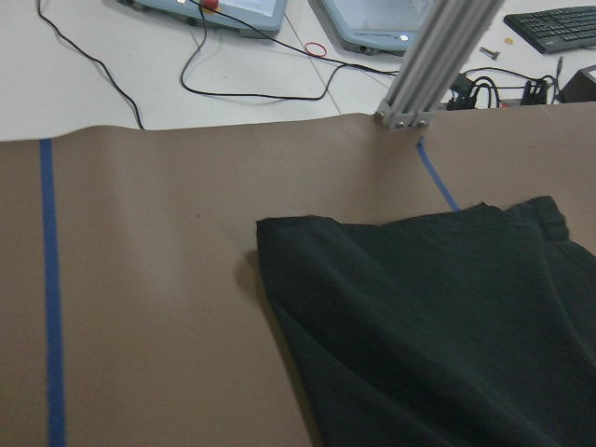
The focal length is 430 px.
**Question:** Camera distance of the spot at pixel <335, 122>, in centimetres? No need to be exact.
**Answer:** approximately 52 centimetres

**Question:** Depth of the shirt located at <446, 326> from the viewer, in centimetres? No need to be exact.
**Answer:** approximately 39 centimetres

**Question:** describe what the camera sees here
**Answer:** A dark green piece of fabric lies on a brown surface marked with blue lines, with a metal post, black cables, part of a keyboard and clear-topped containers on a white surface behind.

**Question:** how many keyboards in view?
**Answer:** One, partly in view

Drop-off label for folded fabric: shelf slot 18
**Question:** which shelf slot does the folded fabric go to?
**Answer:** Slot 18

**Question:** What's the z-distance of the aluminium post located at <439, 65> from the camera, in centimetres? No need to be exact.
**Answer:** approximately 47 centimetres

